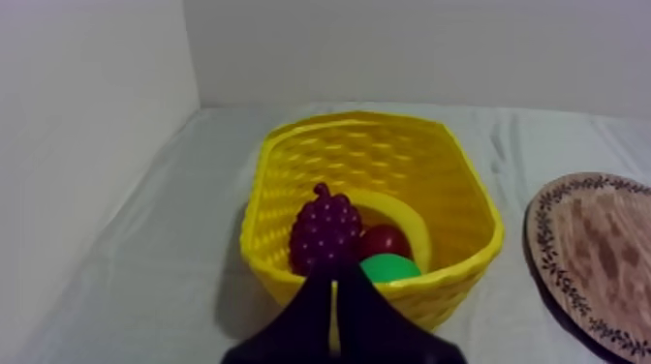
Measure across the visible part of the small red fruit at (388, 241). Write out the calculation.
Actual size ~ 4.5 cm
Edges: (359, 241), (408, 241)
Size in the image = 408 - 359 = 49 px
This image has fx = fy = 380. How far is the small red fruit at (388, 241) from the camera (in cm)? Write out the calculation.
Distance = focal length * actual size / size in the image = 380 * 4.5 / 49 = 34.9 cm
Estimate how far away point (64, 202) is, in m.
0.386
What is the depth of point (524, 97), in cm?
63.8
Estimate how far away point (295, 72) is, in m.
0.696
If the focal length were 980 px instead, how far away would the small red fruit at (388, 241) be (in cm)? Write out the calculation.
Distance = focal length * actual size / size in the image = 980 * 4.5 / 49 = 90.0 cm
